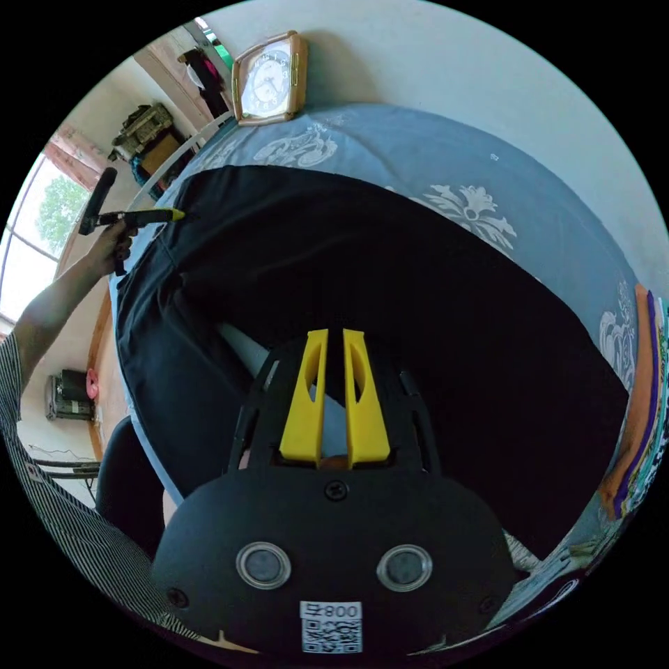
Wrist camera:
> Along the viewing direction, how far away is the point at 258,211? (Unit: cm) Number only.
28.1
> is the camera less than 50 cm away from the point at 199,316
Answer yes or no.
Yes
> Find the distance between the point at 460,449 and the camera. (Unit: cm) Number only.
16.0
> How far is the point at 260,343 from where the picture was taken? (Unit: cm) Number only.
23.1
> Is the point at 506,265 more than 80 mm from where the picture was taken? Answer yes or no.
Yes
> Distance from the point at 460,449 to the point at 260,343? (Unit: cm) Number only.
25.7
